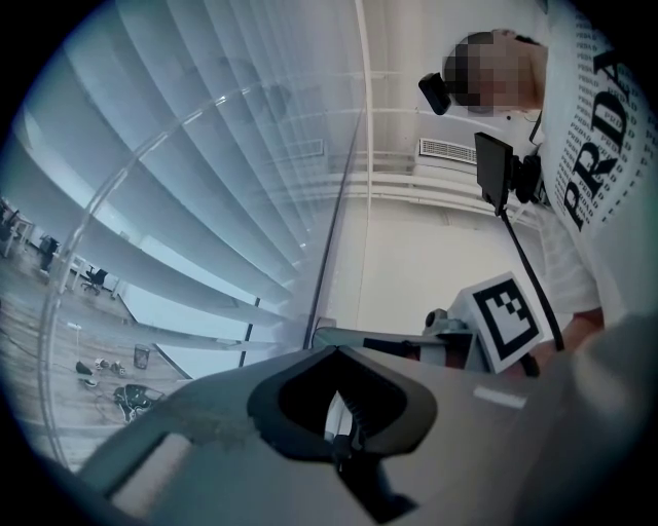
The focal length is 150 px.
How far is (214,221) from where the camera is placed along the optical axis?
0.09 m

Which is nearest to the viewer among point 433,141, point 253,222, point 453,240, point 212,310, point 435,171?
point 212,310

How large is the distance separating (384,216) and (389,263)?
0.65m

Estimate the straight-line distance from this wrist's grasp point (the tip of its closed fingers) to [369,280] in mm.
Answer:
1452

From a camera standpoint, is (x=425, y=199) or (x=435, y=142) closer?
(x=435, y=142)

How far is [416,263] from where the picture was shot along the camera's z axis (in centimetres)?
155.5

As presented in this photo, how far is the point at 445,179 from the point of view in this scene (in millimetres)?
1391

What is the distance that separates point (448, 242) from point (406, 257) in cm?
65.5

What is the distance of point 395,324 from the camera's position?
132.5 cm

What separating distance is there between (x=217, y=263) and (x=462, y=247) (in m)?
2.29

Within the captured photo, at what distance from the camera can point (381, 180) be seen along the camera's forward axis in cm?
144.4

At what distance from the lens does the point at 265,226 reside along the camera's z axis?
0.400ft

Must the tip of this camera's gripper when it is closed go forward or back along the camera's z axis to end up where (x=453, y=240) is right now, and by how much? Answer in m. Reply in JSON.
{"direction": "forward", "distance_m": 1.538}

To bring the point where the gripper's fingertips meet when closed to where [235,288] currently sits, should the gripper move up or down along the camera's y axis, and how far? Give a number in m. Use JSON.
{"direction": "up", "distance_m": 0.035}

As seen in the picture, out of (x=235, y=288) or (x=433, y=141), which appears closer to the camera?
(x=235, y=288)

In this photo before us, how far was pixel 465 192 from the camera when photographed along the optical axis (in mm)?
1398

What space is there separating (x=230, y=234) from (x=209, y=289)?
0.135 feet

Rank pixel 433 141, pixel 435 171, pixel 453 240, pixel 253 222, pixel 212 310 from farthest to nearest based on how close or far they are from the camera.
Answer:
pixel 453 240, pixel 435 171, pixel 433 141, pixel 253 222, pixel 212 310

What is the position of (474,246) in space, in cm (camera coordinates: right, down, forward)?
(186.1, -23.1, 159.7)

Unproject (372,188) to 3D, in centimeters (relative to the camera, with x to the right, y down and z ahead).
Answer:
(44.2, -81.0, 154.3)

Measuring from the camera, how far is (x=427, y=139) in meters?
1.16

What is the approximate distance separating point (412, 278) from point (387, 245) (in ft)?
1.51

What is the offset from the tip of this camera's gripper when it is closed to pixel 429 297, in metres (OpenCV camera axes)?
(0.972, 0.286, 1.282)

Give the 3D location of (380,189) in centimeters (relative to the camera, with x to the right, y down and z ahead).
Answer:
(53.2, -80.3, 154.1)

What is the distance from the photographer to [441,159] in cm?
126.6

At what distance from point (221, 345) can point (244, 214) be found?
0.10 meters

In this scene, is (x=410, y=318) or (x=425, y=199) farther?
(x=425, y=199)
